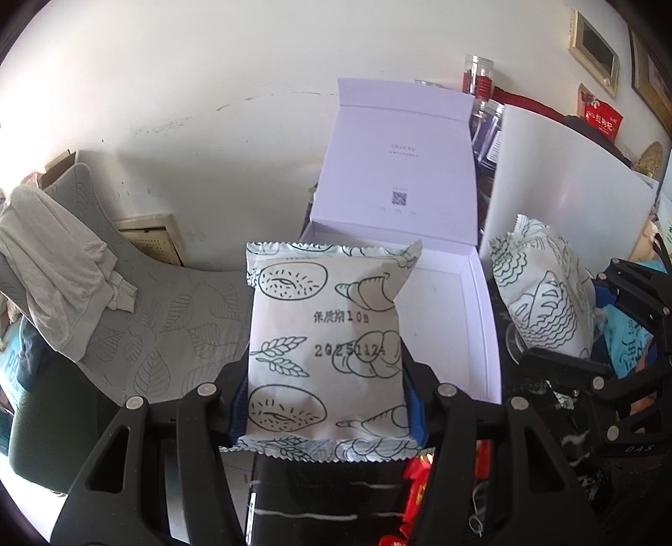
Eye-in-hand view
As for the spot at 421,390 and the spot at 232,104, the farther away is the spot at 232,104.
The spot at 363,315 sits 9 cm from the camera.
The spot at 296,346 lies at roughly 8 cm from the camera.
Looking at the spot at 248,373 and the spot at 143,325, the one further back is the spot at 143,325.
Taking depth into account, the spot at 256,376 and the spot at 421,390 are 6 cm apart.
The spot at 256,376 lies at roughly 8 cm from the camera.
